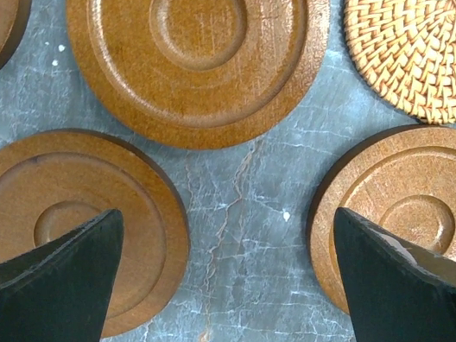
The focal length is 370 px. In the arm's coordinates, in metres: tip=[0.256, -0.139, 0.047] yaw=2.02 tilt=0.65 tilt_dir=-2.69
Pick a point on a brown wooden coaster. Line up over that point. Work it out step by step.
Brown wooden coaster: pixel (199, 36)
Spot straight below the gripper: (227, 190)
Gap right in the picture ≈ -0.012 m
Gap up in the picture ≈ 0.072 m
Picture right, in the arm's axes = (cos(yaw), sin(yaw)) = (cos(2.02), sin(2.02)) = (-0.434, 0.901)
Picture up, in the arm's axes = (-sin(yaw), cos(yaw)) = (-0.901, -0.434)
Move = gap right * picture right + gap up * picture up = -0.012 * (-0.434, 0.901) + 0.072 * (-0.901, -0.434) = (-0.060, -0.042) m
Goal = tip + move = (0.256, -0.139) + (-0.060, -0.042) = (0.196, -0.181) m
Distance to move = sqrt((-0.060)^2 + (-0.042)^2) = 0.073 m
Lined up already (within 0.02 m)? 0.073 >= 0.02, so no
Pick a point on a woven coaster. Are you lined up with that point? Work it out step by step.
Woven coaster: pixel (452, 23)
Spot straight below the gripper: (227, 190)
Gap right in the picture ≈ 0.100 m
Gap up in the picture ≈ 0.078 m
Picture right, in the arm's axes = (cos(yaw), sin(yaw)) = (cos(2.02), sin(2.02)) = (-0.434, 0.901)
Picture up, in the arm's axes = (-sin(yaw), cos(yaw)) = (-0.901, -0.434)
Move = gap right * picture right + gap up * picture up = 0.100 * (-0.434, 0.901) + 0.078 * (-0.901, -0.434) = (-0.114, 0.056) m
Goal = tip + move = (0.256, -0.139) + (-0.114, 0.056) = (0.142, -0.083) m
Distance to move = sqrt((-0.114)^2 + 0.056^2) = 0.127 m
Lined up (within 0.02 m)? 0.127 >= 0.02, so no
